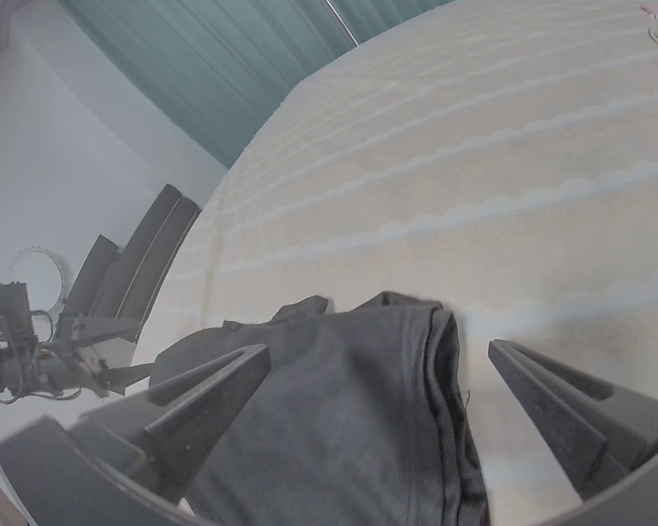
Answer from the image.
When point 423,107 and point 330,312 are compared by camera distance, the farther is point 423,107.
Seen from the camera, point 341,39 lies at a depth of 101.9 centimetres.
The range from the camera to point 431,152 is 19.9 centimetres.
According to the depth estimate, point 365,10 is 84.7 centimetres from the camera.
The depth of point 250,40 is 111.8 centimetres.
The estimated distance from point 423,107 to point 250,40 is 160.1 centimetres.
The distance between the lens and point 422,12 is 77.4 centimetres.
